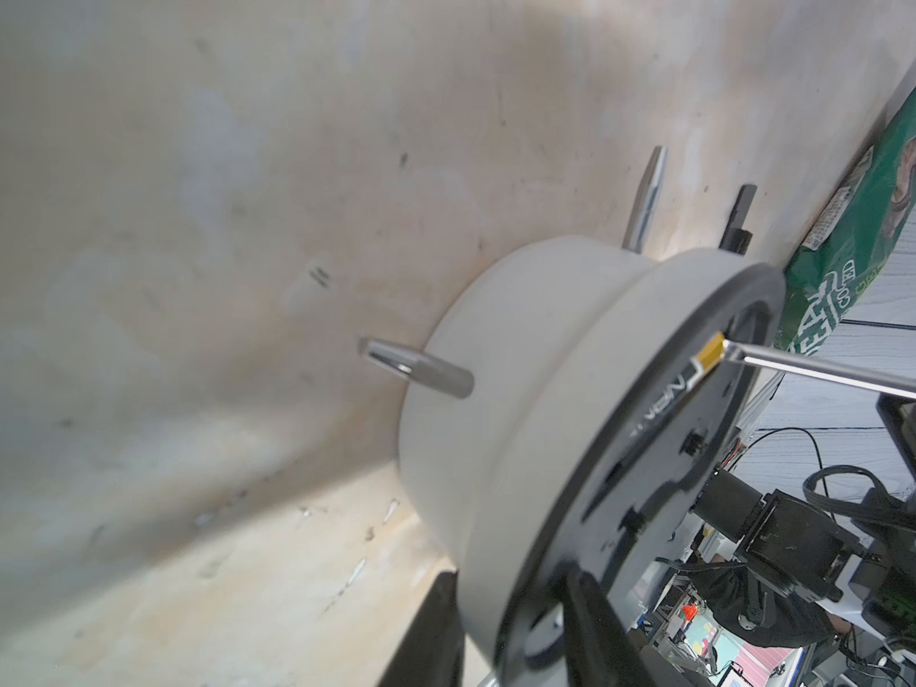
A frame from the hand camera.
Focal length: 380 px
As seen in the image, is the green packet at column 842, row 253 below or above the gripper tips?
The green packet at column 842, row 253 appears above the gripper tips in the image.
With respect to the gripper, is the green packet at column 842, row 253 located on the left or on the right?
Right, no doubt.
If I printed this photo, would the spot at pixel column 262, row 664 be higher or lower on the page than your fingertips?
The spot at pixel column 262, row 664 is lower in the photo.
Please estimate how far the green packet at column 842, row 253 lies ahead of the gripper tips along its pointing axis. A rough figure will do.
Looks like 10 in.
